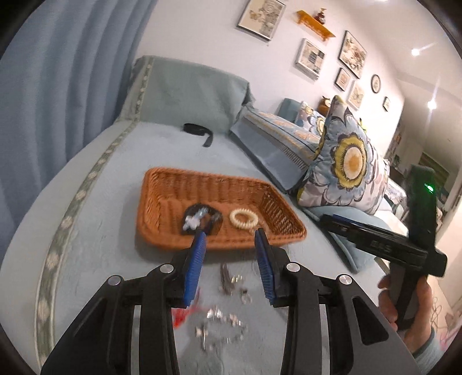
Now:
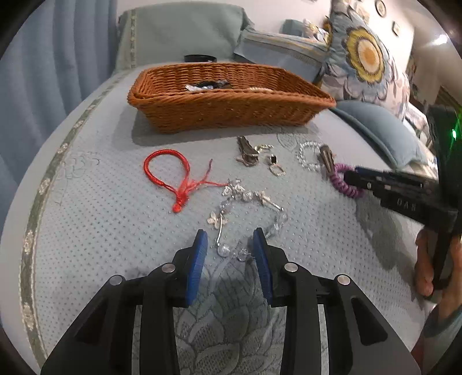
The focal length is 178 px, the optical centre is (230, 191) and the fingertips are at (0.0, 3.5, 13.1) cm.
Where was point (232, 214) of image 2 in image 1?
[212, 330]
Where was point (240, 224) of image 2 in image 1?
[217, 336]
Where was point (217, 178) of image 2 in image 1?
[203, 305]
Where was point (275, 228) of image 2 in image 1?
[240, 338]
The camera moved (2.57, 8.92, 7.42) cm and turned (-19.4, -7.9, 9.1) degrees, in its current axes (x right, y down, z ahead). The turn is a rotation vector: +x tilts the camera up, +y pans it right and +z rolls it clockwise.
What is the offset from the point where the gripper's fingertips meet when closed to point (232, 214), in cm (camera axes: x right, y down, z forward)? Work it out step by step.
Same point in image 1: (212, 330)
Lens distortion: too large to triangulate
Estimated depth: about 14.3 cm
Right of the camera = (x - centre x) * depth / focal length = (232 - 230) * 14.3 / 178 = 0.2 cm
Down from the camera = (y - centre y) * depth / focal length = (214 - 191) * 14.3 / 178 = 1.8 cm
Offset = (right, down, depth) - fingertips = (0.2, 1.8, 14.3) - (0.0, 3.5, 13.1) = (0.2, -1.7, 1.2) cm
Between the fingers? no
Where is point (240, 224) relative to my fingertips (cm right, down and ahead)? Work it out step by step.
Same point in image 1: (217, 336)
Lens distortion: too large to triangulate
Estimated depth: about 13.8 cm
Right of the camera = (x - centre x) * depth / focal length = (240 - 230) * 13.8 / 178 = 0.8 cm
Down from the camera = (y - centre y) * depth / focal length = (224 - 191) * 13.8 / 178 = 2.6 cm
Offset = (right, down, depth) - fingertips = (0.8, 2.6, 13.8) - (0.0, 3.5, 13.1) = (0.8, -0.9, 0.7) cm
Between the fingers? maybe
